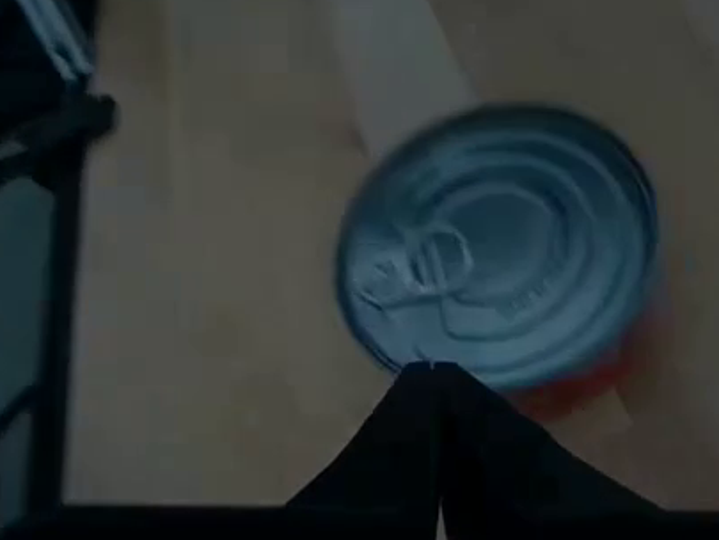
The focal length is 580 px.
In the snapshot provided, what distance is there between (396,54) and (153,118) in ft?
0.452

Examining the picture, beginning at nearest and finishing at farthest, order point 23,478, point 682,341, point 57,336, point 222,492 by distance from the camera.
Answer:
point 682,341
point 222,492
point 23,478
point 57,336

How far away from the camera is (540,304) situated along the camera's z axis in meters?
0.137

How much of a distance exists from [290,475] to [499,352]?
8.2cm

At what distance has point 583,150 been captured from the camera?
0.148 m

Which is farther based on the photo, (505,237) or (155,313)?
(155,313)

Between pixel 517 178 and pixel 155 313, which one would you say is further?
pixel 155 313

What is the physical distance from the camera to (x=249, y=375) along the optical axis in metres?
0.203

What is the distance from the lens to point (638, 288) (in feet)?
0.428

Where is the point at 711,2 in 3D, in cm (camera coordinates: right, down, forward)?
(11.8, -9.0, 19.1)

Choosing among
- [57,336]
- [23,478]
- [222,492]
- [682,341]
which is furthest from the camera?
[57,336]

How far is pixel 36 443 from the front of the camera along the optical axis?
0.757 ft

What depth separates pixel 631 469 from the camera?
0.139 metres

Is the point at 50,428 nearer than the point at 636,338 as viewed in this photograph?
No

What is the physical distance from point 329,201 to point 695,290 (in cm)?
12.9

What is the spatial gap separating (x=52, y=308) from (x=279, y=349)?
0.433ft

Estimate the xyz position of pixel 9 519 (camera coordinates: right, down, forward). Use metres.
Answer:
(-0.126, 0.090, 0.207)

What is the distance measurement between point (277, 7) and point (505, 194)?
206 millimetres

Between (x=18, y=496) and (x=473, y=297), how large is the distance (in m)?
0.189

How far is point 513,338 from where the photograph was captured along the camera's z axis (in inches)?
5.35

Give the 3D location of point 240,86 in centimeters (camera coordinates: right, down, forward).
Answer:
(-5.8, -9.0, 28.5)

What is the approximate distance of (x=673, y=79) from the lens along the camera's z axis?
184 mm

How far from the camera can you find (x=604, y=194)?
0.141m
